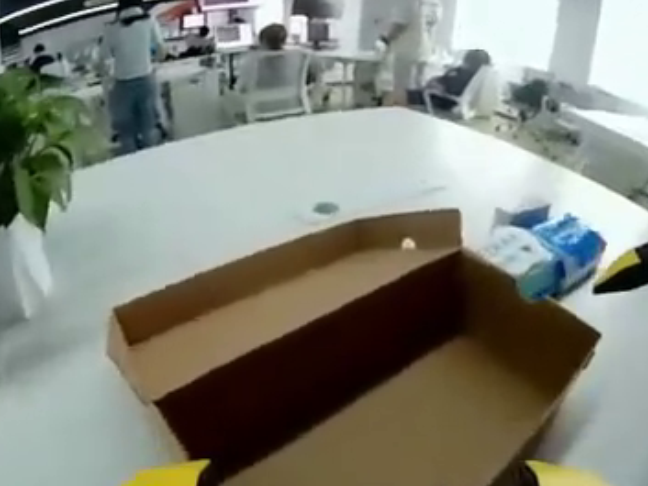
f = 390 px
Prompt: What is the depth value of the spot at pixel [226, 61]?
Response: 111.8 in.

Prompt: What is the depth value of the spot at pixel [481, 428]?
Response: 10.6 in.

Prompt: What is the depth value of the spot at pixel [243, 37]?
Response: 124.3 in.

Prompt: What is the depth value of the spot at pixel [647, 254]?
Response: 8.7 in.

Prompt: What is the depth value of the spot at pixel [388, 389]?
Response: 12.1 in.

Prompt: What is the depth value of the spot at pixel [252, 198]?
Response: 25.2 in.

